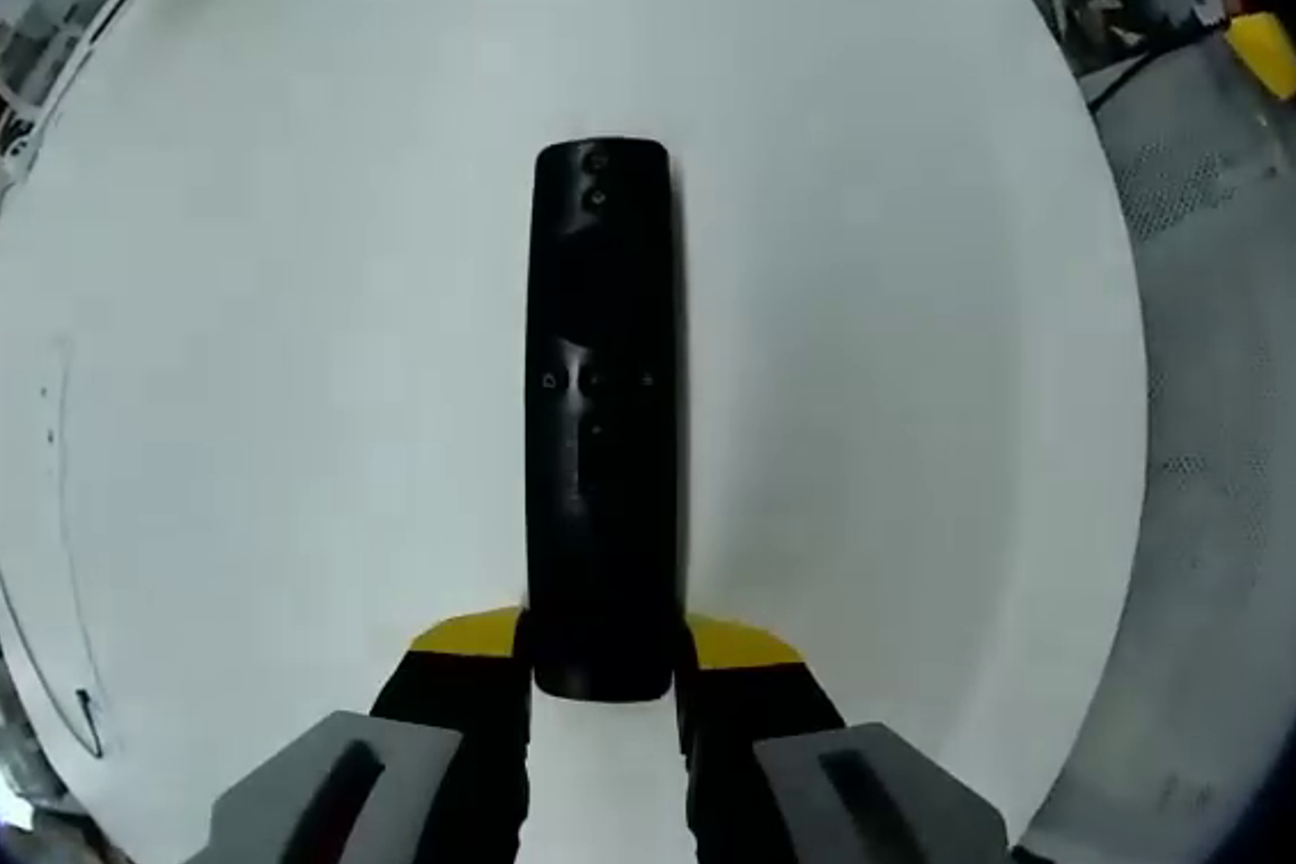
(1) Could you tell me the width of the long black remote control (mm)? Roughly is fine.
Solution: approx. 35 mm
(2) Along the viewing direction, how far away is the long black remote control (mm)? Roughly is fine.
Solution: approx. 104 mm
